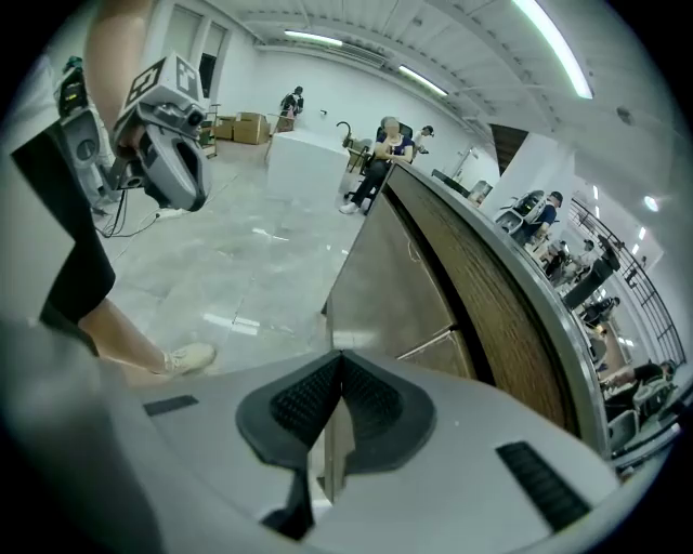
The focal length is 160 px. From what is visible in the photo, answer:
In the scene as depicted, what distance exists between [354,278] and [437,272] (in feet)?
0.980

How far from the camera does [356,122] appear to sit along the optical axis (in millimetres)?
3246

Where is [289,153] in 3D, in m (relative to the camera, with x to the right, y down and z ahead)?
(-0.503, -1.103, 1.286)

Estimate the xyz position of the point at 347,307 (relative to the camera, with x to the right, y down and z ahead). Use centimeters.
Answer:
(1.0, 11.1, 49.4)

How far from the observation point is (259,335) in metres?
0.673

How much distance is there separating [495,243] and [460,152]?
5625 millimetres

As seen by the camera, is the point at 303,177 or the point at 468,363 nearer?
the point at 468,363

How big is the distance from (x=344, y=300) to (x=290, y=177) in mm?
1482

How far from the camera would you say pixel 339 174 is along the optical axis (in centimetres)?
146.4

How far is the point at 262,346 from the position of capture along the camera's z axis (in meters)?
0.646

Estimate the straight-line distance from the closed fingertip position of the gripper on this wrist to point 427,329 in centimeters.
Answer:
13.8

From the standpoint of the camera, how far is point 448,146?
11.015ft

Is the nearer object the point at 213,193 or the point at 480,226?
the point at 480,226

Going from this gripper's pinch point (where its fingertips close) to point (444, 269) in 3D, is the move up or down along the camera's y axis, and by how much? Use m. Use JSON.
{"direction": "up", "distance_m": 0.055}

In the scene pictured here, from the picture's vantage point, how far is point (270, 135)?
3.165 m

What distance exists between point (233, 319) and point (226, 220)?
82.9 centimetres

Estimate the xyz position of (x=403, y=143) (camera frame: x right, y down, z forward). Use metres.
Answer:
(0.643, -1.391, 1.449)

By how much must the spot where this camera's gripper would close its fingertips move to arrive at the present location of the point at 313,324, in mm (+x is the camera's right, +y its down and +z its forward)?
(-149, 216, 702)

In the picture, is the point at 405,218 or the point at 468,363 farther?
the point at 405,218

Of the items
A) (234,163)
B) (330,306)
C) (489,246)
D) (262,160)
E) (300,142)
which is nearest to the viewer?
(489,246)

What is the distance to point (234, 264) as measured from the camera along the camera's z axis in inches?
33.94

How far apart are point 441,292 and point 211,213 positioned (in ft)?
5.031

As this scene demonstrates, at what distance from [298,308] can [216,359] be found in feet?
1.495

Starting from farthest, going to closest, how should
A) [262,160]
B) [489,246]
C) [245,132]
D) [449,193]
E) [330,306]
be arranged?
[245,132], [262,160], [330,306], [449,193], [489,246]

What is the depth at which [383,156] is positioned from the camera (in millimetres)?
1517

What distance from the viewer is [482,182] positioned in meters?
3.224

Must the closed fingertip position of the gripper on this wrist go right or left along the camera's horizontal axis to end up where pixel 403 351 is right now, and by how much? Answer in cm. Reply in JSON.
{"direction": "right", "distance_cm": 9.3}
